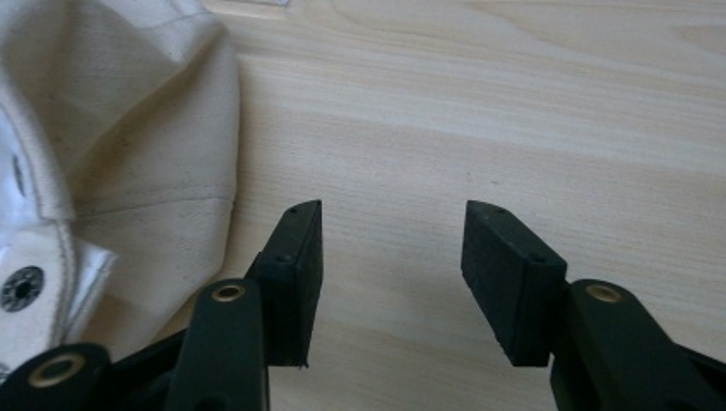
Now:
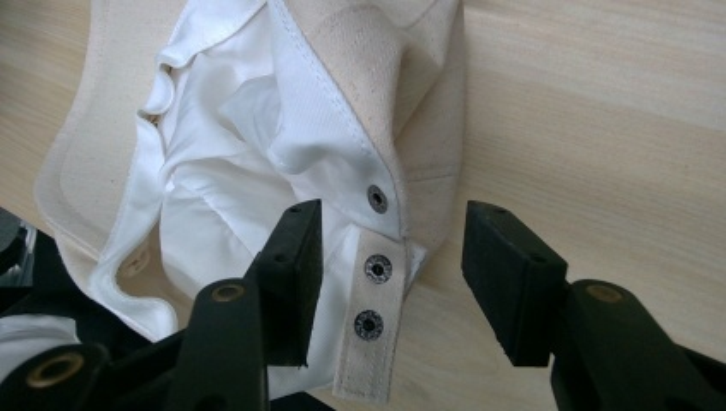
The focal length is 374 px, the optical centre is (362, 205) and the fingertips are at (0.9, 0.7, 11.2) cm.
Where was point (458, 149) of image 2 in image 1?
[226, 171]
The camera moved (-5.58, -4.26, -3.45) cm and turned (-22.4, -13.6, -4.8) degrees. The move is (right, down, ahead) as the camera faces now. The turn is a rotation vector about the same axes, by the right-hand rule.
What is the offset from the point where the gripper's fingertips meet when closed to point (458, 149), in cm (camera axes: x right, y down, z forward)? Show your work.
In image 1: (226, 171)
Lens distortion: small
Corrected for the turn = (226, 171) rotated by (22.4, 13.6, 4.8) degrees = (321, 7)
Disparity in y = 7 - 149 = -142 px
Pixels from centre = 7 - 205 = -198 px
Depth = (focal length × move down - pixels from centre × move ahead) / disparity = (374 × (-4.26) - (-198) × (-3.45)) / (-142) = (-1593.24 - 683.1) / (-142) = -2276.34 / (-142) = 16.0 cm
Right of the camera = (x - centre x) × depth / focal length = (458 - 362) × 16.0 / 374 = 4.1 cm
Down from the camera = (y - centre y) × depth / focal length = (149 - 205) × 16.0 / 374 = -2.4 cm
Offset = (right, down, depth) - fingertips = (4.1, -2.4, 16.0) - (0.9, 0.7, 11.2) = (3.2, -3.1, 4.8) cm
Between the fingers? no
